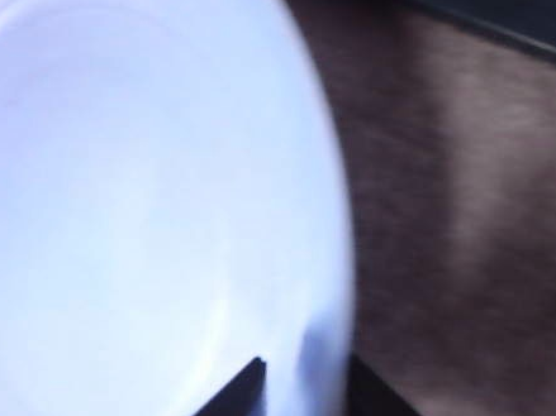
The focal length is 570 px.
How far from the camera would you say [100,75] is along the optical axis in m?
0.15

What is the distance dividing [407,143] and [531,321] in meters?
0.04

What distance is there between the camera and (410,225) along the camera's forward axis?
0.12 metres

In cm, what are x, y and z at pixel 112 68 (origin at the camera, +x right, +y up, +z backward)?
(-4.1, 3.5, -14.8)

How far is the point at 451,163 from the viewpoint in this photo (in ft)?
0.38

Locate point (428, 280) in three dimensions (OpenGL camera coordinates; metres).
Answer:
(0.032, -0.015, -0.118)

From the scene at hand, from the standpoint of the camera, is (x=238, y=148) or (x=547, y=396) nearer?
(x=547, y=396)

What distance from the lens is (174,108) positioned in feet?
0.46

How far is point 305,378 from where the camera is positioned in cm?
12.2

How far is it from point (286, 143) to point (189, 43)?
3.5cm

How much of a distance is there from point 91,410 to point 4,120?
0.09m

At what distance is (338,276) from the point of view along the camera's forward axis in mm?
123

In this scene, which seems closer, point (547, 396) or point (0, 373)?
point (547, 396)

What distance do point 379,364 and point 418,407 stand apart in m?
0.01

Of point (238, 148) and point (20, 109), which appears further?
point (20, 109)

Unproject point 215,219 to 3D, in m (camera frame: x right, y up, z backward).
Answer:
(-0.015, -0.003, -0.134)

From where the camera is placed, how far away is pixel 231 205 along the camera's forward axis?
13.2cm

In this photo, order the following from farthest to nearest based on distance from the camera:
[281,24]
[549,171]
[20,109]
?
1. [20,109]
2. [281,24]
3. [549,171]

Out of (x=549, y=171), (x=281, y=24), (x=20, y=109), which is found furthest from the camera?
(x=20, y=109)

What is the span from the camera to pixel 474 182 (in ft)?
0.37

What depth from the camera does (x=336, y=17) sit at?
0.13 metres

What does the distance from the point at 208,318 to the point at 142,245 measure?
0.084 feet

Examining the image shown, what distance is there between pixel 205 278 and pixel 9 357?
0.07 metres
